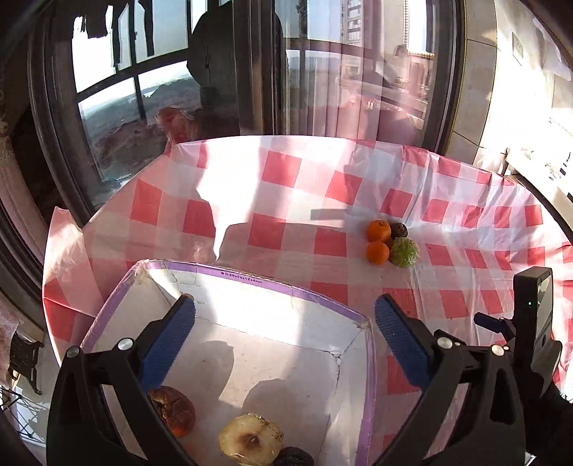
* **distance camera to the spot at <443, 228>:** 16 in
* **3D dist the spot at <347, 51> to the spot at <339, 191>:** 16 in
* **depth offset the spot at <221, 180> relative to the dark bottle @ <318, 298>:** no dark bottle visible
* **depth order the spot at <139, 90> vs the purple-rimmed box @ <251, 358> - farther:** the spot at <139, 90>
